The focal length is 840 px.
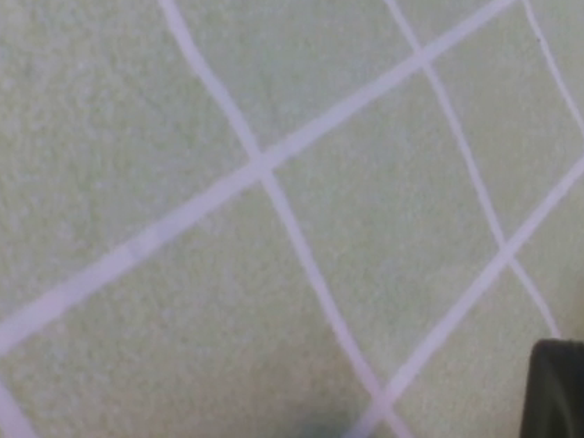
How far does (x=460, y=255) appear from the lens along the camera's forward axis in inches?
5.61

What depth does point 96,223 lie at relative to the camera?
95mm

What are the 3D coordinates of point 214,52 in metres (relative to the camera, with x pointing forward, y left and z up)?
(0.113, 0.010, 0.023)

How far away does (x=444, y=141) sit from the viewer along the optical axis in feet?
0.480

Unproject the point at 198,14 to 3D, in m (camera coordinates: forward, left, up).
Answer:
(0.113, 0.013, 0.027)

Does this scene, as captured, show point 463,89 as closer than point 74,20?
No

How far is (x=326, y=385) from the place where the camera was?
4.48 inches

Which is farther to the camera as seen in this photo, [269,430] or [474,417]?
[474,417]

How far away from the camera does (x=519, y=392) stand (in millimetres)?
145

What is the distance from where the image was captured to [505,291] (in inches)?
5.89

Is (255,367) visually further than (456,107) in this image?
No

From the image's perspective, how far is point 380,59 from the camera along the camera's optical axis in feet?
0.453

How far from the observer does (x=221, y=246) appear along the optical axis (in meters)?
0.106

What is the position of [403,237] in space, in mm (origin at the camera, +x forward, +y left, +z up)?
(133, -18, -3)

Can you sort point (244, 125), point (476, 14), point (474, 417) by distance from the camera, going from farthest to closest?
point (476, 14) → point (474, 417) → point (244, 125)

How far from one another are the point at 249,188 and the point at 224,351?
0.022m

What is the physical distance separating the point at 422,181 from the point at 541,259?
36 mm

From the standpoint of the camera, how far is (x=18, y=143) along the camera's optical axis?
3.57 inches

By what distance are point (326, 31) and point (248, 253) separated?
0.041 metres

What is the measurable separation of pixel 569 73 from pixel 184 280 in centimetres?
11.9

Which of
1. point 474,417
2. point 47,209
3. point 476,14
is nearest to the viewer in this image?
point 47,209

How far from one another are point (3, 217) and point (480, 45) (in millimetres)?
104
